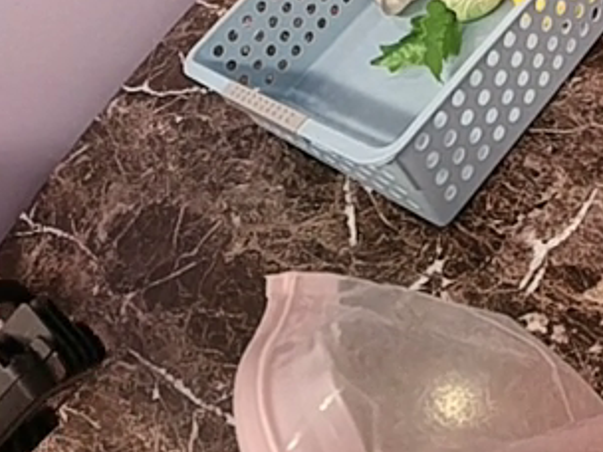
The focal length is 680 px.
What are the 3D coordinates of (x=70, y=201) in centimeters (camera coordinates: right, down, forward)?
(-21.1, -2.5, 59.8)

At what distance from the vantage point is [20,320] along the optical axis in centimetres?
16.6

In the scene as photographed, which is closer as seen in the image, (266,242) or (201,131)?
(266,242)

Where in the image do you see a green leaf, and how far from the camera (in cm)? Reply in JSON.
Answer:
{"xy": [419, 40], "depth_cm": 43.4}

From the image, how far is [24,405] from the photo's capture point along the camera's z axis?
15.8cm

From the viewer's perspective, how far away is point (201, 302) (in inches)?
17.41

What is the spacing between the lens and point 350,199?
0.423 meters

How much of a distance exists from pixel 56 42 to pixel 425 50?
39.7 centimetres

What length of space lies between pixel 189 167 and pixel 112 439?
0.216 m

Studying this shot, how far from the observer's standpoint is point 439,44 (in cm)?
42.4

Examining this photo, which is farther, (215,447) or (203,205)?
(203,205)

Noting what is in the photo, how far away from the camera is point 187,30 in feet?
2.143

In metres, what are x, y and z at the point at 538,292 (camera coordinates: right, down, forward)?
(0.119, 0.032, 0.326)

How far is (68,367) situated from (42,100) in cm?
55.1

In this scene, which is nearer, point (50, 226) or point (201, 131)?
point (201, 131)

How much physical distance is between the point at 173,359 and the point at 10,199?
343 mm

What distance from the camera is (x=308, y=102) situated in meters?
0.490

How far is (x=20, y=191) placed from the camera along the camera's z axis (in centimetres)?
66.9
